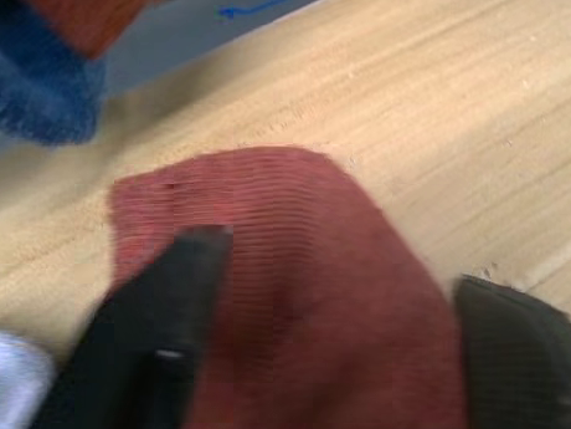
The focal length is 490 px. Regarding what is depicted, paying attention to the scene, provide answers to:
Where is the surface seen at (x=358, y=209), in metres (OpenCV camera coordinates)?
(0.018, -0.001, 0.125)

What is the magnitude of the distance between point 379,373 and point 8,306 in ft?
0.34

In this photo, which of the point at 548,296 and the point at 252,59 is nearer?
the point at 548,296

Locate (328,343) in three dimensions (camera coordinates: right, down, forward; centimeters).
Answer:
(0.9, 2.6, 9.8)

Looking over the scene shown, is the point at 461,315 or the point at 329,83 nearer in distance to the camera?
the point at 461,315

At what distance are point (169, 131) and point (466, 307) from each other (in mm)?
109

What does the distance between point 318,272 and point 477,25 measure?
114 mm

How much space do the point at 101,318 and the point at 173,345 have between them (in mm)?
12

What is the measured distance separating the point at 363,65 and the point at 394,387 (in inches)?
4.36

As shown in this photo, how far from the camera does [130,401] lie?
63mm

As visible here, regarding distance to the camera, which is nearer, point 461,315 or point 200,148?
point 461,315

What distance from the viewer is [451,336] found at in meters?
0.10

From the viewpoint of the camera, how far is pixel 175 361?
0.07 m

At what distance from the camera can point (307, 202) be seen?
0.12m

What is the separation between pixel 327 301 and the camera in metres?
0.10

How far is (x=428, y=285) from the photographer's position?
110 mm

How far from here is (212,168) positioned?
0.13m

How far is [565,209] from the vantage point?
5.08 inches

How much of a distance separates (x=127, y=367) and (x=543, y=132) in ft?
0.43

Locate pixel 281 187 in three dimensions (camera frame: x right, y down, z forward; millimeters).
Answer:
(-1, -7, 121)

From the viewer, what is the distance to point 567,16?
0.16 meters
